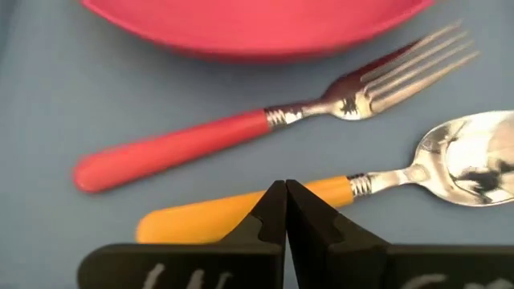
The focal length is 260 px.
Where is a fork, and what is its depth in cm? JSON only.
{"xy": [382, 83], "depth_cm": 13.7}
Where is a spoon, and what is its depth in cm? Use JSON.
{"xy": [461, 167], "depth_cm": 12.2}
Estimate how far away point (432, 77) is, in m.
0.139
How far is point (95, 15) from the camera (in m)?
0.158
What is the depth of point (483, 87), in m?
0.137
